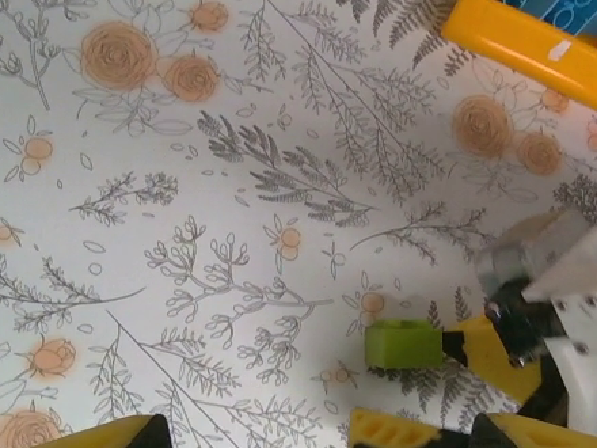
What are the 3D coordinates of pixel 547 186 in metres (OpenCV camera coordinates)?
(0.155, -0.023, 0.325)

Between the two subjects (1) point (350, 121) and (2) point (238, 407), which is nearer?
(2) point (238, 407)

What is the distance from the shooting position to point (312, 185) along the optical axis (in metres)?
0.30

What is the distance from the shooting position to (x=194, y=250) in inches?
11.12

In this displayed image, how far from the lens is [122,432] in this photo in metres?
0.08

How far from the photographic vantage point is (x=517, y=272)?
0.17m

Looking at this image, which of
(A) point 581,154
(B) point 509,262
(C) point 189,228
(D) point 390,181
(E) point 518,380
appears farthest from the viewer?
(A) point 581,154

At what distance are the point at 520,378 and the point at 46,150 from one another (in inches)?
10.54

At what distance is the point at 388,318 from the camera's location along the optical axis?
290mm

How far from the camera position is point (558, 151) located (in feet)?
1.09

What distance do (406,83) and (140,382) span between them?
227 mm

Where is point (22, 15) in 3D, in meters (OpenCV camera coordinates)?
(-0.148, -0.111, 0.289)

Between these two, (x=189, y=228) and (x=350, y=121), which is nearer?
(x=189, y=228)

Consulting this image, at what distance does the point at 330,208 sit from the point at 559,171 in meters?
0.15

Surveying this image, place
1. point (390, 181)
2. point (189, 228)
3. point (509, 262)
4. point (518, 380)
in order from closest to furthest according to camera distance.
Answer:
point (509, 262) < point (518, 380) < point (189, 228) < point (390, 181)

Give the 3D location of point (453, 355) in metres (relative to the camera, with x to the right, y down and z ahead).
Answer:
(0.085, 0.072, 0.284)

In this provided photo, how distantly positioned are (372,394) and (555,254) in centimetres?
15.2

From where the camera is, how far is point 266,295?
285 millimetres

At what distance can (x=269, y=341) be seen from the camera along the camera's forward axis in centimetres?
28.1

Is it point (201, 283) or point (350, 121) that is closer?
point (201, 283)

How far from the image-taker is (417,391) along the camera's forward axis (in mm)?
289

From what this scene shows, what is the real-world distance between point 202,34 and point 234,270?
135mm

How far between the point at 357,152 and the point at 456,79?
8.2 cm
